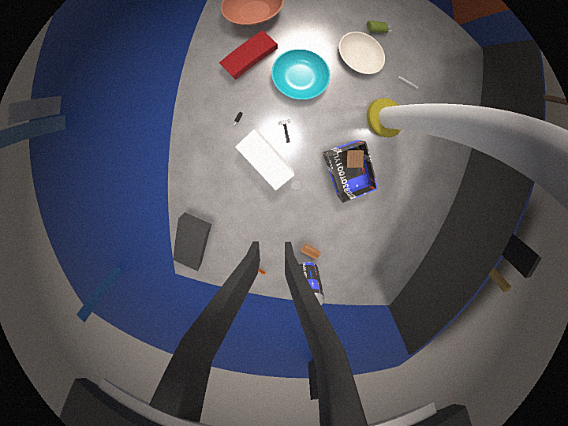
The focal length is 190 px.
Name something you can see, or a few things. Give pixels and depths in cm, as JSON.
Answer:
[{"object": "block", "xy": [265, 159], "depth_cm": 34.3}, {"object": "bowl", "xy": [300, 73], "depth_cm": 31.2}, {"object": "coin", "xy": [295, 184], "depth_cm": 41.7}, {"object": "tray", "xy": [350, 177], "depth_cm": 40.7}, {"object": "cube", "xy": [353, 158], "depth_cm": 35.4}, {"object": "bolt", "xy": [285, 128], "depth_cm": 35.4}]

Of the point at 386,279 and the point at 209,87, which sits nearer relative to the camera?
the point at 209,87

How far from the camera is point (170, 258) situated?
5.263 ft

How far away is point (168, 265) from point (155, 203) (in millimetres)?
688

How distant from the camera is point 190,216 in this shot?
17.50 inches

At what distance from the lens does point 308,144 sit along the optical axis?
0.381m

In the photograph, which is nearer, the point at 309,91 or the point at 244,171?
the point at 309,91

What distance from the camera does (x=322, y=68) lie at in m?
0.298

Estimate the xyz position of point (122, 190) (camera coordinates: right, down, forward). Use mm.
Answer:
(-1491, -208, 1296)

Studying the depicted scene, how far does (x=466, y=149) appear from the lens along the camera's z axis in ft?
1.175

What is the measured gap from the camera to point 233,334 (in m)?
2.178

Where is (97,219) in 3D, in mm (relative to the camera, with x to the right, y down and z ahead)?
(-2158, 78, 1431)

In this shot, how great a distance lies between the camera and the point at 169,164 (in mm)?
394

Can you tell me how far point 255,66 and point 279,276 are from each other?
21.36 inches

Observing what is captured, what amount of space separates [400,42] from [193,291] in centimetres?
237.0

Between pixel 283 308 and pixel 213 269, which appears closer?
pixel 213 269

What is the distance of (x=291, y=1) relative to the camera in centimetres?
22.9

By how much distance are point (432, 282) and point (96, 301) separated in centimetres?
282.5
